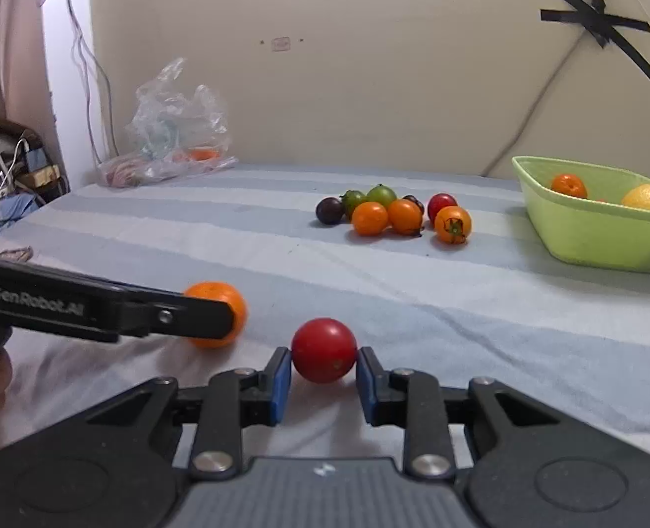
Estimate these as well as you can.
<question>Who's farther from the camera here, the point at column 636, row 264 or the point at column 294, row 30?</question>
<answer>The point at column 294, row 30 is further.</answer>
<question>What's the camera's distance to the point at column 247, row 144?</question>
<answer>About 65.6 centimeters.</answer>
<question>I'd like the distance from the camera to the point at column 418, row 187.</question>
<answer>The camera is 43.6 centimeters from the point at column 418, row 187.</answer>
